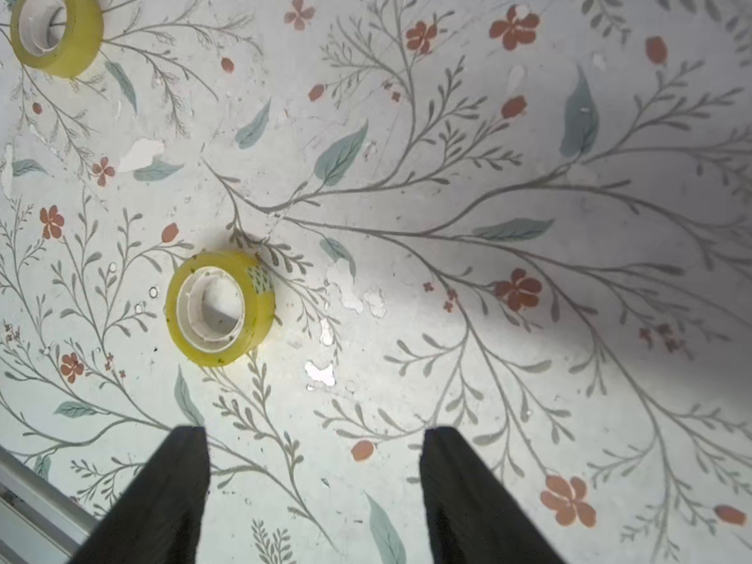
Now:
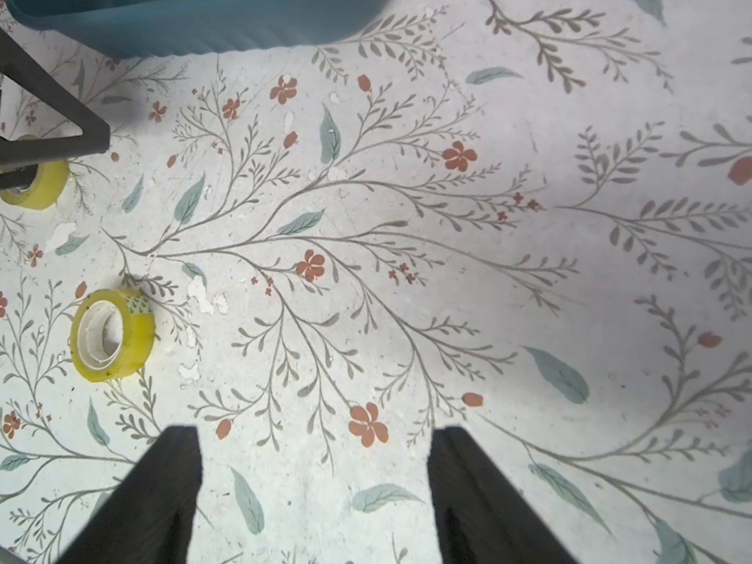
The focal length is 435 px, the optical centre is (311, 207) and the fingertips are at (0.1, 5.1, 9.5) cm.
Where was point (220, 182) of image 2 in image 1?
[390, 142]
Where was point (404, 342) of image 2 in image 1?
[643, 422]
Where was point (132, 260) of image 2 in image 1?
[246, 213]
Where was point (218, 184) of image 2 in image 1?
[387, 143]
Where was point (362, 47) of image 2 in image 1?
out of view
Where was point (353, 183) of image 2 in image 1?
[607, 195]
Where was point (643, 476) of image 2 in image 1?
out of view
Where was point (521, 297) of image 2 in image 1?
out of view
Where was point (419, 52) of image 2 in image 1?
out of view
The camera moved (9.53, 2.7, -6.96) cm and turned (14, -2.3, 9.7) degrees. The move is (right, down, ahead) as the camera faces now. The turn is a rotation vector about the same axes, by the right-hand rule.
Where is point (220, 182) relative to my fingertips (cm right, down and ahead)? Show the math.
In image 1: (390, 142)
Lens distortion: small
With the camera's turn undone = (390, 142) rotated by (-14, 2.3, -9.7) degrees = (404, 234)
Parallax in x = 404 - 220 = 184 px
Pixels from centre = 404 - 311 = 93 px
Depth = (focal length * move right - pixels from centre * move ahead) / parallax = (435 * 9.53 - 93 * (-6.96)) / 184 = (4145.55 - (-647.28)) / 184 = 4792.83 / 184 = 26.0 cm
Right of the camera = (x - centre x) * depth / focal length = (220 - 311) * 26.0 / 435 = -5.4 cm
Down from the camera = (y - centre y) * depth / focal length = (182 - 207) * 26.0 / 435 = -1.5 cm
Offset = (right, down, depth) - fingertips = (-5.4, -1.5, 26.0) - (0.1, 5.1, 9.5) = (-5.5, -6.6, 16.5) cm
Between the fingers? no
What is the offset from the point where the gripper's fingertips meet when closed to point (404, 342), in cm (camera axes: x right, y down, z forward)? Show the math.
In image 1: (643, 422)
Lens distortion: small
With the camera's turn undone = (643, 422) rotated by (-14, 2.3, -9.7) degrees = (776, 509)
Parallax in x = 776 - 404 = 372 px
Pixels from centre = 776 - 311 = 465 px
Depth = (focal length * move right - pixels from centre * move ahead) / parallax = (435 * 9.53 - 465 * (-6.96)) / 372 = (4145.55 - (-3236.4)) / 372 = 7381.95 / 372 = 19.8 cm
Right of the camera ~ 4.2 cm
Down from the camera ~ 5.8 cm
Offset = (right, down, depth) - fingertips = (4.2, 5.8, 19.8) - (0.1, 5.1, 9.5) = (4.1, 0.7, 10.3) cm
Between the fingers? no
